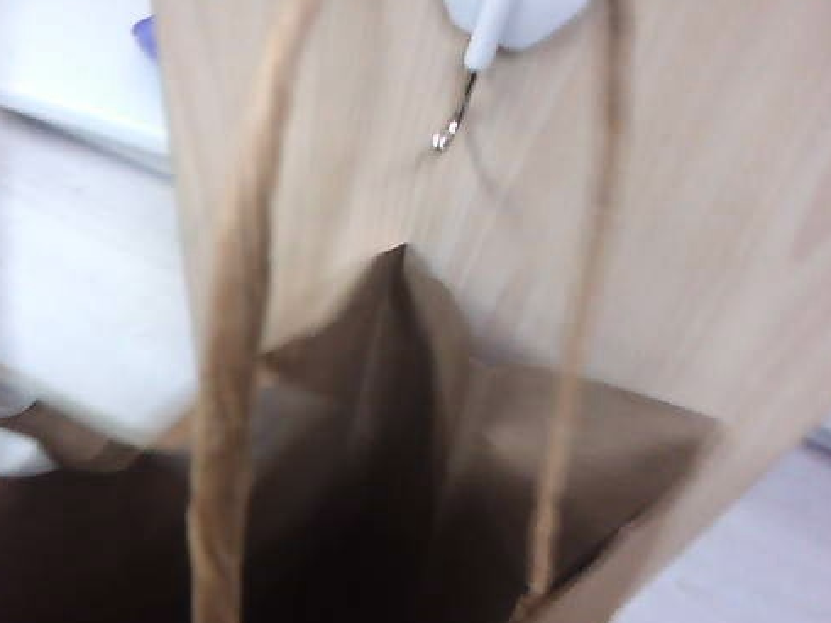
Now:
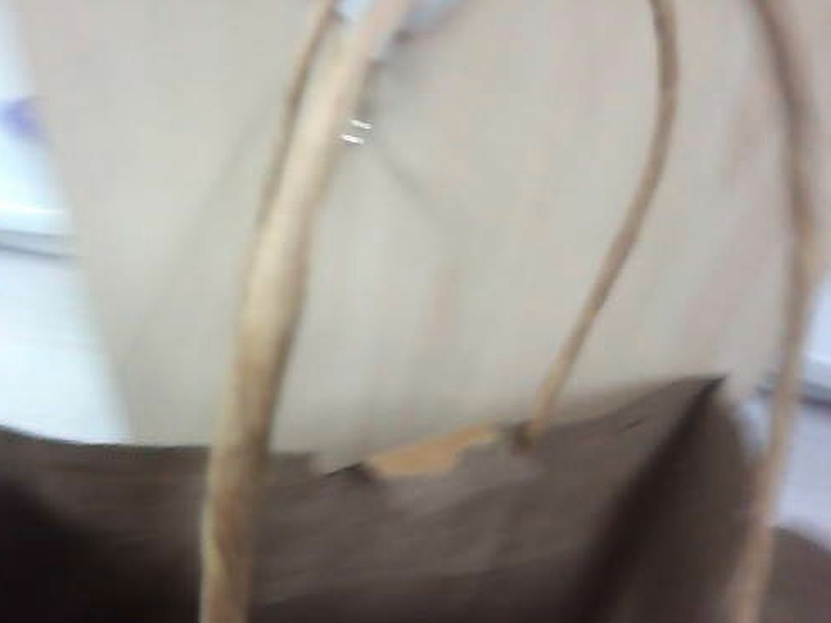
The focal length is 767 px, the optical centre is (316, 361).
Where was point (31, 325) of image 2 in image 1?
[126, 237]
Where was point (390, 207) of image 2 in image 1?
[469, 206]
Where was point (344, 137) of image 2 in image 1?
[437, 134]
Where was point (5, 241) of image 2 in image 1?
[118, 152]
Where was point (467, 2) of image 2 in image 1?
[578, 32]
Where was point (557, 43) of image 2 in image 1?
[657, 86]
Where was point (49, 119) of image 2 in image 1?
[174, 63]
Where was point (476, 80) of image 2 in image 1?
[572, 106]
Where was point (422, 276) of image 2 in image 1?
[487, 276]
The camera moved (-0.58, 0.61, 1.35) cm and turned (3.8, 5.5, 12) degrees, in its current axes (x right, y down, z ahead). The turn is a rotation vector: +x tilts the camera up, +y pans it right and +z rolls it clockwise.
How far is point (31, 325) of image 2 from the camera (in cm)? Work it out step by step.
Same point in image 1: (126, 237)
Lens distortion: small
Corrected for the turn = (126, 237) rotated by (-3.8, -5.5, -12) degrees = (31, 336)
Disparity in y = 336 - 325 = 11 px
Pixels from centre = 336 - 361 = -25 px
Depth = (focal length * move down - pixels from centre * move ahead) / disparity = (767 * 0.61 - (-25) * 1.35) / 11 = (467.87 - (-33.75)) / 11 = 501.62 / 11 = 45.6 cm
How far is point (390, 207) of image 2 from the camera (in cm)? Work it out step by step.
Same point in image 1: (469, 206)
Lens distortion: small
Corrected for the turn = (469, 206) rotated by (-3.8, -5.5, -12) degrees = (364, 240)
Disparity in y = 240 - 207 = 33 px
Pixels from centre = 240 - 361 = -121 px
Depth = (focal length * move down - pixels from centre * move ahead) / disparity = (767 * 0.61 - (-121) * 1.35) / 33 = (467.87 - (-163.35)) / 33 = 631.22 / 33 = 19.1 cm
